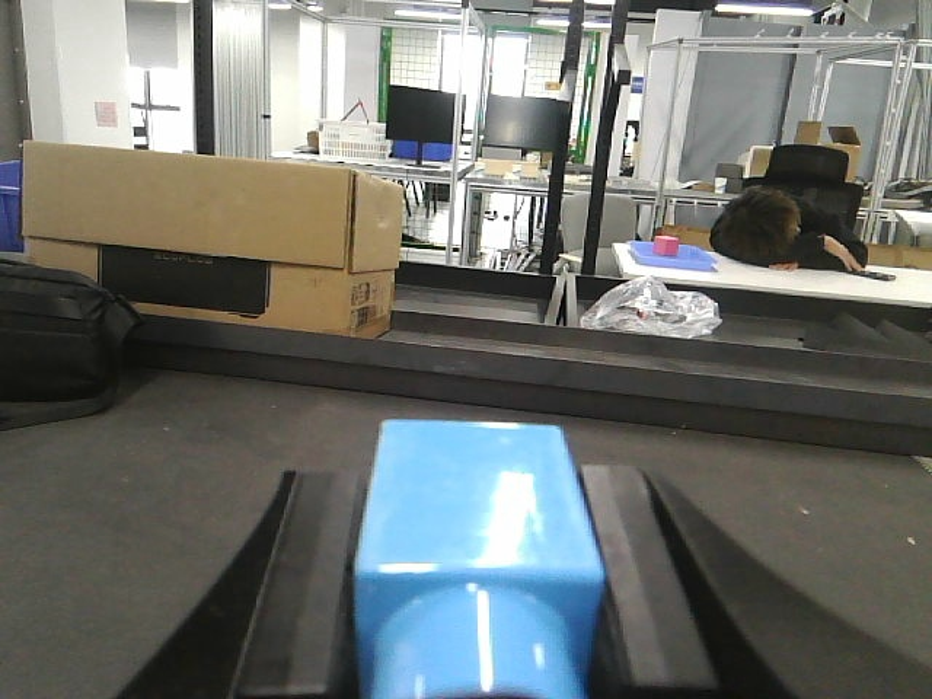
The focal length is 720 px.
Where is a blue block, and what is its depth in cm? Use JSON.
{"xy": [481, 540], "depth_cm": 8.7}
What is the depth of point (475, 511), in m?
0.092
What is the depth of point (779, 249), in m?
2.083
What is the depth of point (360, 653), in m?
0.081
